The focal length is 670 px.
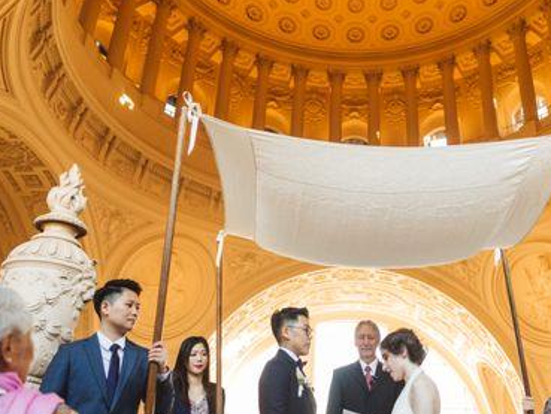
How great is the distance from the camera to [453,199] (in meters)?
6.10

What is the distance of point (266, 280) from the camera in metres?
15.3

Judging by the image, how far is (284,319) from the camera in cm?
471

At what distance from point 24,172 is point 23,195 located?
1.68ft

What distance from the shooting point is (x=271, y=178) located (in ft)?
20.0

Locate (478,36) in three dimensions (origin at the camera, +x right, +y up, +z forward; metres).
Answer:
(5.49, 4.61, 17.57)

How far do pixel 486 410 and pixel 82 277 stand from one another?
625 inches

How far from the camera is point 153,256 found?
14.4 metres

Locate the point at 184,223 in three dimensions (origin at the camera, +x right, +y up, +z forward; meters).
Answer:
(-1.96, -0.35, 14.77)

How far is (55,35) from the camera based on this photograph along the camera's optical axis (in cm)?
1164

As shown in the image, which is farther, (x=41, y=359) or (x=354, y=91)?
(x=354, y=91)

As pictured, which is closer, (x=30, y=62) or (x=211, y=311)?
(x=30, y=62)

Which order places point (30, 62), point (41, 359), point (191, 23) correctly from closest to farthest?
point (41, 359) < point (30, 62) < point (191, 23)

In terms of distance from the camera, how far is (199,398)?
520cm

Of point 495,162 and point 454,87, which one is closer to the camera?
point 495,162

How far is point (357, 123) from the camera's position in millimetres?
18963

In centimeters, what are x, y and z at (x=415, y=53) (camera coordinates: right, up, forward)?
(395, 434, 1846)

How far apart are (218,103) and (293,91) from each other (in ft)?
9.73

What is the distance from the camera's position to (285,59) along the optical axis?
18.5m

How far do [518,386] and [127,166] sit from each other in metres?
9.98

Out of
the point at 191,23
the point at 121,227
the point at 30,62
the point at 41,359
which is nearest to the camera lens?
the point at 41,359

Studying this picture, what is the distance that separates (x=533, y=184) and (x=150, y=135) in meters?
9.85

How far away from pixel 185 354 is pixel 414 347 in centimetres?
189
